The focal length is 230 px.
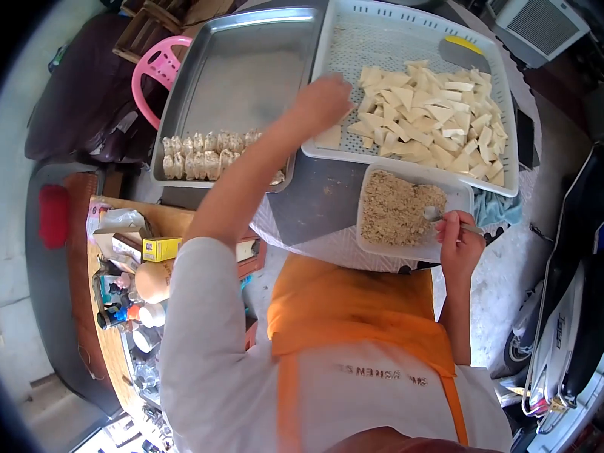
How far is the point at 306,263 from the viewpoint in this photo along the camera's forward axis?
18.70 inches

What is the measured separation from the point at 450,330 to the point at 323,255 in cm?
27.3

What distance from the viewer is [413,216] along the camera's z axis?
15.76 inches

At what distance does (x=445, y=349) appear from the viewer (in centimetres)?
23.1

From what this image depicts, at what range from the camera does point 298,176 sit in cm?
44.1

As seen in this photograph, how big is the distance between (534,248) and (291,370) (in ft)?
5.15

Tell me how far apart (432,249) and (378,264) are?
0.11 metres

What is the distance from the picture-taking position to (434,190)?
37.7 centimetres

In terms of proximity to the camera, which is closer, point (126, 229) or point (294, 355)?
point (294, 355)

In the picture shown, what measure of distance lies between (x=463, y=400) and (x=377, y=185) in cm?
34.8

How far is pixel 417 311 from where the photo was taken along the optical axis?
0.40 m

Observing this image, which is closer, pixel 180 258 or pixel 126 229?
pixel 180 258

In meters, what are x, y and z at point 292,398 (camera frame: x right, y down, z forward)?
(-0.012, 0.149, 0.162)

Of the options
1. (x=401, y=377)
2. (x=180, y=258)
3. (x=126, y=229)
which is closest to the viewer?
(x=401, y=377)

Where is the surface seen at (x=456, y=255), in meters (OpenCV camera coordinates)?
(0.223, 0.040, 0.282)

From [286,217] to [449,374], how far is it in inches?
14.94

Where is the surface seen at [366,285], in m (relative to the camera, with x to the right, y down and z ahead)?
(0.125, 0.116, 0.433)

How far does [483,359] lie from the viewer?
95.5 centimetres

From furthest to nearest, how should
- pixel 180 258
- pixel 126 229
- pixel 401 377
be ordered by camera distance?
1. pixel 126 229
2. pixel 180 258
3. pixel 401 377

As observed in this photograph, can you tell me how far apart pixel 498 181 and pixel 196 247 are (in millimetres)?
576

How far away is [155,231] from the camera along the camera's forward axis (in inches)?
22.51

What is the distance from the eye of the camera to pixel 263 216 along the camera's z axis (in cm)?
45.3
